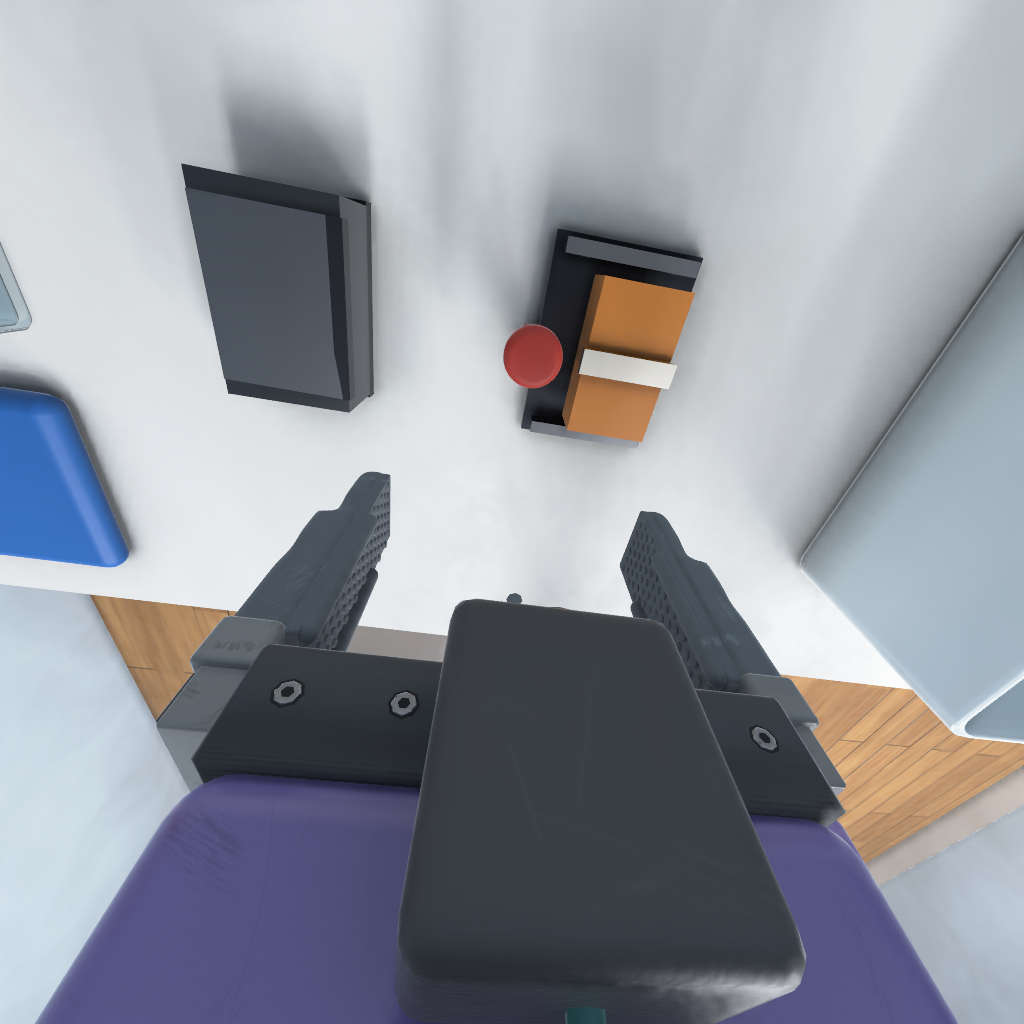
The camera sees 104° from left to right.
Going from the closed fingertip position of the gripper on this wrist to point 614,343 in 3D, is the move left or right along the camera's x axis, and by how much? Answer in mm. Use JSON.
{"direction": "right", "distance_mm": 51}

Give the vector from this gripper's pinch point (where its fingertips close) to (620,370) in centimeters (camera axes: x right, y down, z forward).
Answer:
(5.5, -7.6, 4.6)

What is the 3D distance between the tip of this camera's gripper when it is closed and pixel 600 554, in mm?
187

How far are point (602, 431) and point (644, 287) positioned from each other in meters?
0.07

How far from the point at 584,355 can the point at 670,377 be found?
46 mm

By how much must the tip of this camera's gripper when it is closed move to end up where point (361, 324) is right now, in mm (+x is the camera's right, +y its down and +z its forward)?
(-83, -107, 62)

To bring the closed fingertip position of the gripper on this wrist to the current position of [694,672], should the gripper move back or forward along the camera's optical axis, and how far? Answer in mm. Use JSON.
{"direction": "back", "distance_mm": 53}

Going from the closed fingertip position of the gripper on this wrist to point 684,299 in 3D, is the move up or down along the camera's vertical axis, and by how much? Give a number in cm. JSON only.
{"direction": "up", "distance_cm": 10.6}

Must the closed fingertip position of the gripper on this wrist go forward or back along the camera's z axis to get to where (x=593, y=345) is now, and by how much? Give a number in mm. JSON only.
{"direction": "forward", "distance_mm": 44}

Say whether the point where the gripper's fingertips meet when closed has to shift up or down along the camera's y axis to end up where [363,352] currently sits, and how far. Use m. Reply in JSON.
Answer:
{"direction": "up", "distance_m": 0.096}

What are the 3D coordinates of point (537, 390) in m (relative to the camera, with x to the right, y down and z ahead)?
(0.016, -0.077, 0.253)

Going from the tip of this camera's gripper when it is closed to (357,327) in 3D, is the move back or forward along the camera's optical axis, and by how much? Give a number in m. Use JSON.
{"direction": "forward", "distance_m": 0.056}

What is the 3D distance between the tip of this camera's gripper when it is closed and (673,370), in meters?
0.12

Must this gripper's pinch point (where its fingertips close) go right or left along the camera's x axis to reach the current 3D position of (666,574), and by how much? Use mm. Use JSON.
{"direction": "right", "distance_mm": 47}

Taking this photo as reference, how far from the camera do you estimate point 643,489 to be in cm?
29.6

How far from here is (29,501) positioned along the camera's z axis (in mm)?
278

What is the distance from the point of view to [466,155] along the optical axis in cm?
19.9

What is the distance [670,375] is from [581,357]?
4.7 cm

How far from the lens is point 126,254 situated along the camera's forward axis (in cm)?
22.1

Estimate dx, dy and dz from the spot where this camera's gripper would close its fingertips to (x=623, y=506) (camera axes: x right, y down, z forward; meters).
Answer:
(0.084, -0.008, 0.146)
